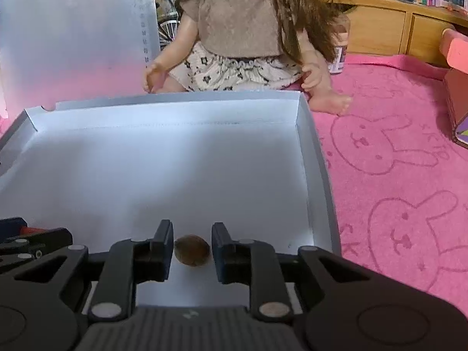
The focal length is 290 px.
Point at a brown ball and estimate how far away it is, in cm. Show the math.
Position in the image: (191, 249)
Edge pixels: (192, 234), (192, 266)
Span in the image = 266 - 234 = 32 px
Physical span ≈ 2.0 cm
Distance = focal length × physical span / span in the image = 290 × 2.0 / 32 = 18.1 cm
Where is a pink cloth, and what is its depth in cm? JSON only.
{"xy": [421, 204], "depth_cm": 17.1}
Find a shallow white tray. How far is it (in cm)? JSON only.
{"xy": [103, 169], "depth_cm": 24.3}
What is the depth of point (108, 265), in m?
0.076
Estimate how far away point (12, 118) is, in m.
0.348
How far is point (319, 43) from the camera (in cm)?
25.8
